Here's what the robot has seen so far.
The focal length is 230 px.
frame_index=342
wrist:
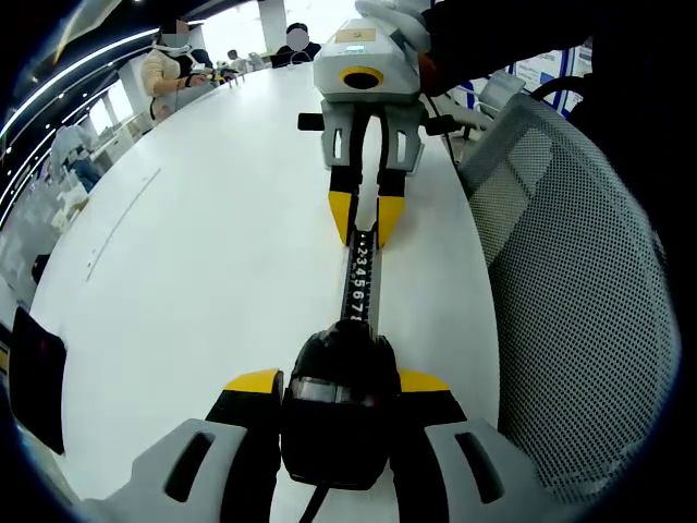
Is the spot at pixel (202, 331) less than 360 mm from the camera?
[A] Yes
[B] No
A
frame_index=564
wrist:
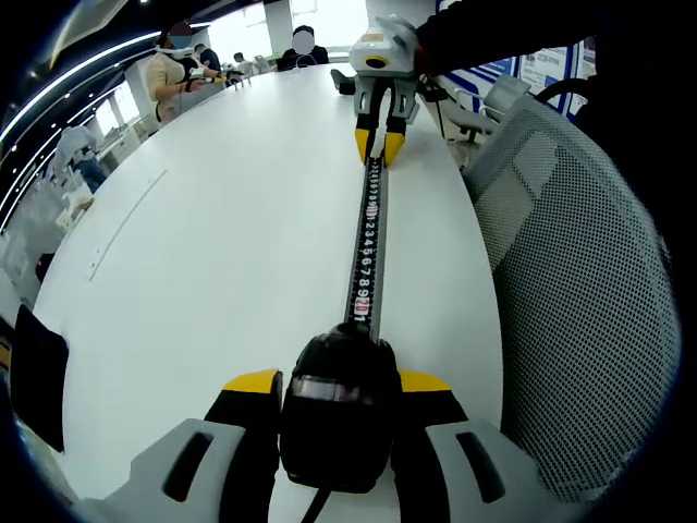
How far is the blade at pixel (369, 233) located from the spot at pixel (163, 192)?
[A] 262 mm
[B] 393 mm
B
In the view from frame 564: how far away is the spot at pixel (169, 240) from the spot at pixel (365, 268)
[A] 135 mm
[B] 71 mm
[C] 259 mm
C
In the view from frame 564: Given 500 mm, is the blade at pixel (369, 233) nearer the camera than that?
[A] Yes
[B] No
A
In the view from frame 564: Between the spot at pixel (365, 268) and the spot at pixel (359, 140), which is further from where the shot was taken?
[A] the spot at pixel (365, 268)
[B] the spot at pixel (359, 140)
B
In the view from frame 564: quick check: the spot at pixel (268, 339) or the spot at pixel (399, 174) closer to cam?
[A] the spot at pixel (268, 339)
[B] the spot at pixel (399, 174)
A
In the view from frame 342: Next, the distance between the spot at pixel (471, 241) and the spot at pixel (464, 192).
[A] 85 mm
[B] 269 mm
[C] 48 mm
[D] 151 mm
A
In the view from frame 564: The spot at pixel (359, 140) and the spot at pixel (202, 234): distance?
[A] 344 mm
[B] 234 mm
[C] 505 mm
B
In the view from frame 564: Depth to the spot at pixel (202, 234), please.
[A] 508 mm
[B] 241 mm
B
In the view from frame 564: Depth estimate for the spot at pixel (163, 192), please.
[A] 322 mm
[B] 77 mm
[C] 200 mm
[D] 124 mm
A
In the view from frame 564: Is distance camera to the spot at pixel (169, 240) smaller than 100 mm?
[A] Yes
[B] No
B
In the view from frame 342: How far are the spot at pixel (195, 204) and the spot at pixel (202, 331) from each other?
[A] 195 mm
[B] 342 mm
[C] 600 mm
A
